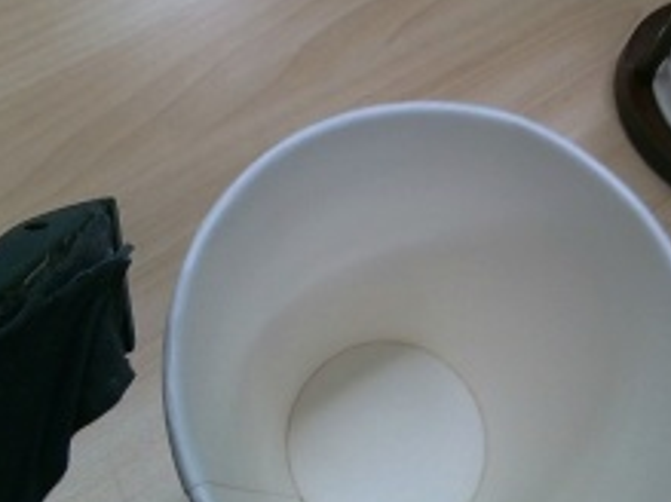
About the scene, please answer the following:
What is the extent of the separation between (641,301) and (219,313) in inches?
3.02

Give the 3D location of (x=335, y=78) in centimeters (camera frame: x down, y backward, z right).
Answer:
(-6.9, -26.1, 0.0)

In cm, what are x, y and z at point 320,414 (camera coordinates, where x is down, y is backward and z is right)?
(5.0, -20.6, -0.4)

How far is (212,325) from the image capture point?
0.404 feet

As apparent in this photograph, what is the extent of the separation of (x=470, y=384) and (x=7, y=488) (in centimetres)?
15.4

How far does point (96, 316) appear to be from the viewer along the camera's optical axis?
84 mm

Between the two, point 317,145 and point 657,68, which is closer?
point 317,145

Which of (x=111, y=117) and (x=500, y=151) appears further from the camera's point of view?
(x=111, y=117)

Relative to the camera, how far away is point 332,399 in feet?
0.68

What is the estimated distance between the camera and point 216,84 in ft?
0.85

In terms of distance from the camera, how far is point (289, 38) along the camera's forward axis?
10.61 inches

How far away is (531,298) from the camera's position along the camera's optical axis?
14.9 cm

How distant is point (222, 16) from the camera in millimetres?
273

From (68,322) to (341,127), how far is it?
0.06m

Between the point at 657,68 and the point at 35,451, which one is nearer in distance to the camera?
the point at 35,451

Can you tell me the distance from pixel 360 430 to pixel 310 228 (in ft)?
0.28

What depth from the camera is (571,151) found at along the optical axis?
11.6 cm

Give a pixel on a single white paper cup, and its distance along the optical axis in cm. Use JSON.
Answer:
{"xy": [436, 350], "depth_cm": 20.6}
